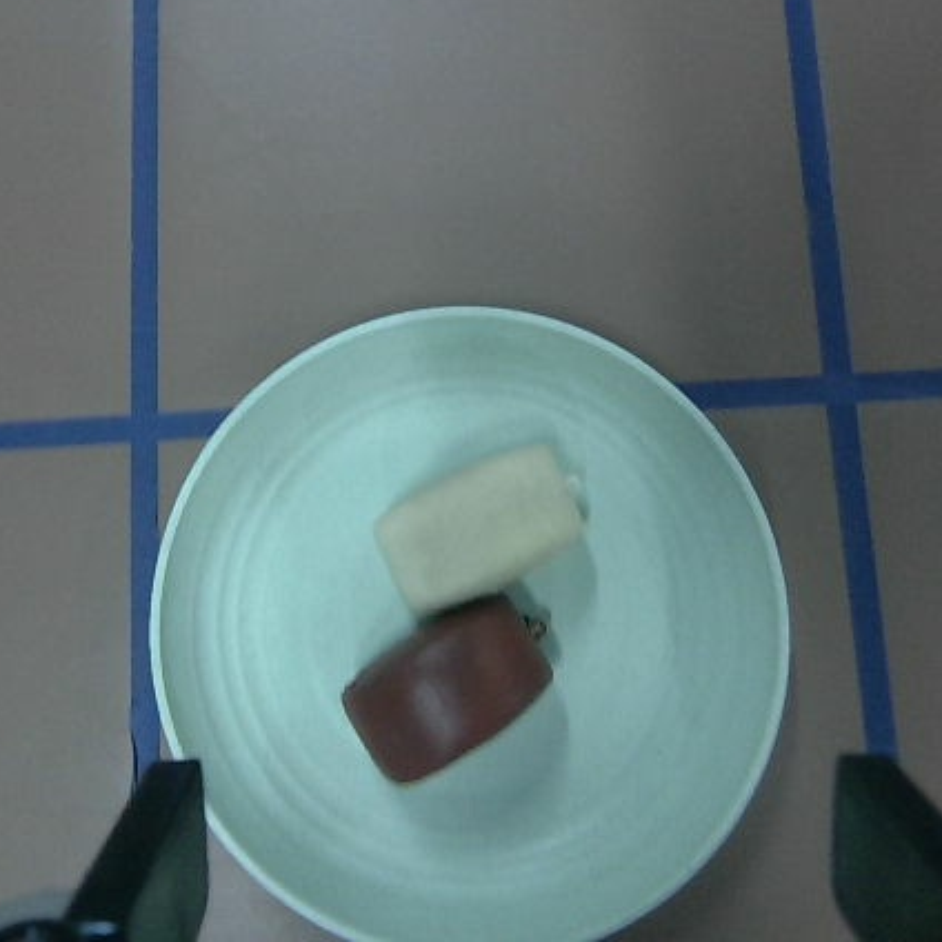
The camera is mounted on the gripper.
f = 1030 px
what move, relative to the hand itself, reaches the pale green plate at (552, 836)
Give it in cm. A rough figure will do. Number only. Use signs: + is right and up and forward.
(3, -10, 16)

